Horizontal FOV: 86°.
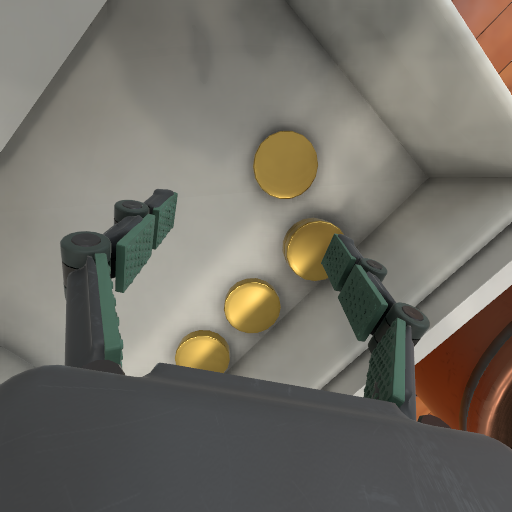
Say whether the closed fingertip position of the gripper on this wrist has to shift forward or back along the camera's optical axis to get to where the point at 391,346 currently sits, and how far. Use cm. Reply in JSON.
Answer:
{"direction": "back", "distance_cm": 7.3}

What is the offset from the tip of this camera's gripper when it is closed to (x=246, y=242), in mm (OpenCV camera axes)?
(-11, -6, 169)

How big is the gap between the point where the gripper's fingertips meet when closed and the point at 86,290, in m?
0.102

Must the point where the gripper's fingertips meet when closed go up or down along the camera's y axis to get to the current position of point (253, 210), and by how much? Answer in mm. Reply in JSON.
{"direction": "up", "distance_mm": 44}

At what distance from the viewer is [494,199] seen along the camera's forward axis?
228mm

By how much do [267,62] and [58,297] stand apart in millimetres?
372

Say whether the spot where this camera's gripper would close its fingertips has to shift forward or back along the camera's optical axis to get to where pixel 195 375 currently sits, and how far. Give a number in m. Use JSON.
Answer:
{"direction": "back", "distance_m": 0.118}

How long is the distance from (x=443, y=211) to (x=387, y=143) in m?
0.106

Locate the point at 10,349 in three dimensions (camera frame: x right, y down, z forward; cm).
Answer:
(-32.5, 12.4, 35.9)

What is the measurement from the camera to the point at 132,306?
1.158 feet

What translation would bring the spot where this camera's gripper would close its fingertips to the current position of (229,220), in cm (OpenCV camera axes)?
(-3.1, -3.2, 16.0)

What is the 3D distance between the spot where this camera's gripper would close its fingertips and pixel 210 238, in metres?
0.174

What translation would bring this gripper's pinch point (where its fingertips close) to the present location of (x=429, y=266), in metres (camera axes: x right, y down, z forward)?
(0.150, 0.020, 0.062)

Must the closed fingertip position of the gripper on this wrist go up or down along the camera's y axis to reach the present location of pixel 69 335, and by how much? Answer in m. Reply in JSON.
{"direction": "down", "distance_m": 0.033}

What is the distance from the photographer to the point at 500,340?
13.25 inches

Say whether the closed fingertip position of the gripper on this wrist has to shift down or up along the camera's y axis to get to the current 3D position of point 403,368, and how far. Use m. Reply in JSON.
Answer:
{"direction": "down", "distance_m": 0.047}

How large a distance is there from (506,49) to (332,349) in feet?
2.864

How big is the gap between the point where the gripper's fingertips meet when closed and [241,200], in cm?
16.5

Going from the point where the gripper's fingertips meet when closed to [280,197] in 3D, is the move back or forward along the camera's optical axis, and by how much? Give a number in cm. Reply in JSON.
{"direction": "forward", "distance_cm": 14.3}

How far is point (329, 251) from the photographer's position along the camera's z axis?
7.21 inches
